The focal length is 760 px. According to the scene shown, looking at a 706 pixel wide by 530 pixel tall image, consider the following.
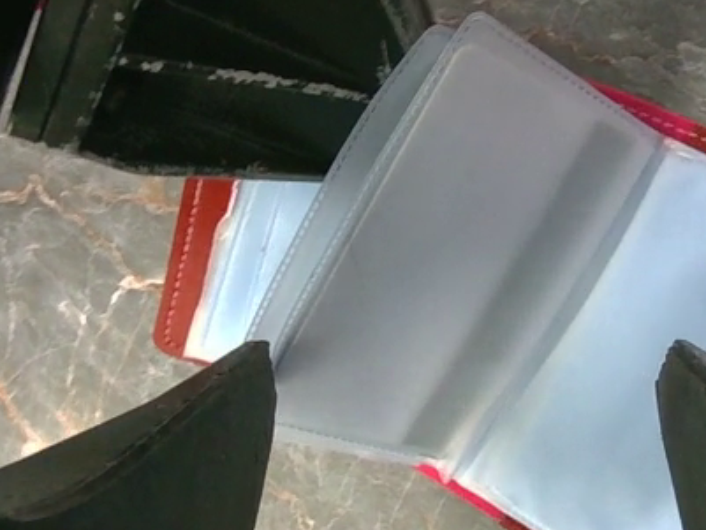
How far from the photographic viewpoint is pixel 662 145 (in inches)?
6.28

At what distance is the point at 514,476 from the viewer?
17.6 centimetres

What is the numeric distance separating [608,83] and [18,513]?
0.478 ft

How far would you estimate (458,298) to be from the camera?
6.18 inches

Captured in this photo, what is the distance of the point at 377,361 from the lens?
0.515ft

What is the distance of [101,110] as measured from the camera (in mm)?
128

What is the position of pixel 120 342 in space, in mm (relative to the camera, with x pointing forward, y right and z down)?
(238, -67, 23)

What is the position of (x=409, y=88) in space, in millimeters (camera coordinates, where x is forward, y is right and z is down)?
(133, 10, -31)

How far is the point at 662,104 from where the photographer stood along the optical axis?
164mm

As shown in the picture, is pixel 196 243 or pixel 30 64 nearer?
pixel 30 64

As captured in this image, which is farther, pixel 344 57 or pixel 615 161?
pixel 615 161

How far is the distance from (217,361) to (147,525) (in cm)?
4.3

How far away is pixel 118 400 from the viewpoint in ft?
0.783

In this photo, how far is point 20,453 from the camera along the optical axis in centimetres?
25.8

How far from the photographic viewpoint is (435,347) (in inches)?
6.37

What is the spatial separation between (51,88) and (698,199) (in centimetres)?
12.4

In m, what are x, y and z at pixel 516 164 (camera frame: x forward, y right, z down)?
(0.145, 0.032, -0.020)

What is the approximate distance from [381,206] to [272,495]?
0.109m

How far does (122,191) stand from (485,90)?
0.137 meters

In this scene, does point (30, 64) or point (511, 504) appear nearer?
point (30, 64)

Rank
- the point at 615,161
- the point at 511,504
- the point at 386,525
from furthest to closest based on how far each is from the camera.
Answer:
the point at 386,525, the point at 511,504, the point at 615,161

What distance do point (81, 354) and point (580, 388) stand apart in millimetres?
153

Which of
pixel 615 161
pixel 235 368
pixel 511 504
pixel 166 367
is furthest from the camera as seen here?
pixel 166 367
